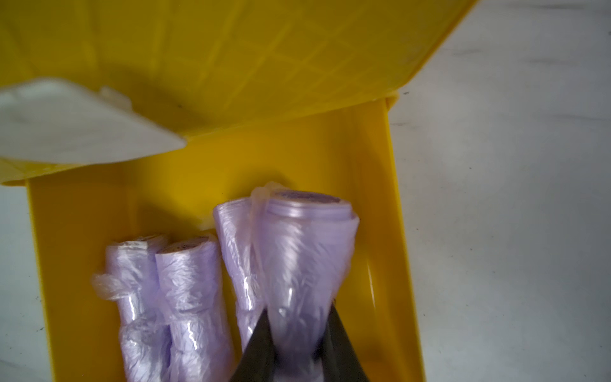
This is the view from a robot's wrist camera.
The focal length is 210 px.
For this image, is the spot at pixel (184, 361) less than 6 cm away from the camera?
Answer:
no
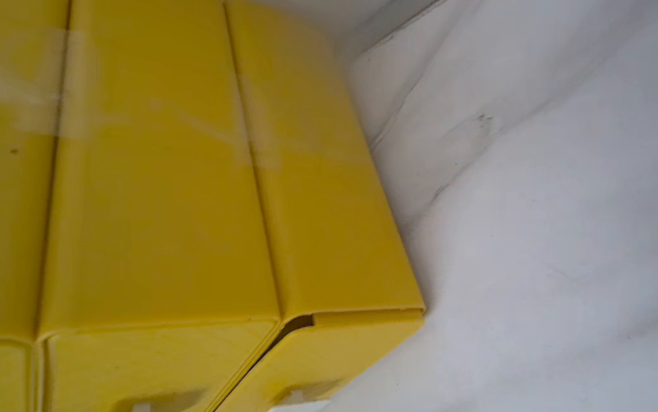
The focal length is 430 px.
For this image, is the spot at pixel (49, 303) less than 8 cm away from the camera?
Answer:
no
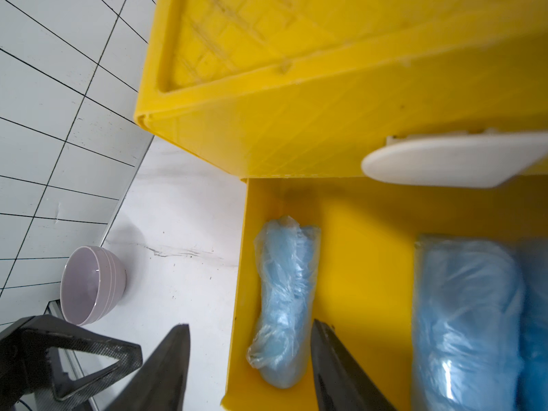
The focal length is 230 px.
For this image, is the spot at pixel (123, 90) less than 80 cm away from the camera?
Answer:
yes
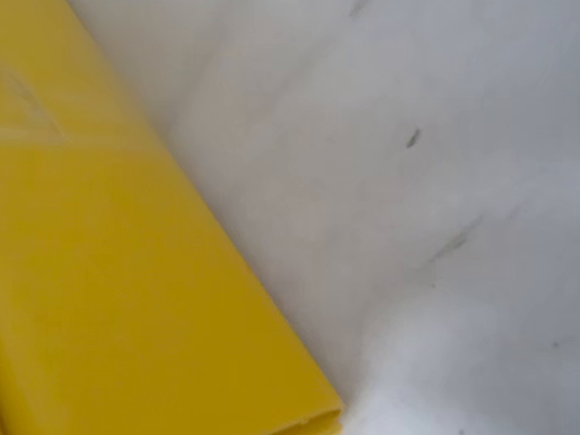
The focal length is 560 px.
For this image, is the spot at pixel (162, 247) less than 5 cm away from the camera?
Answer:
no
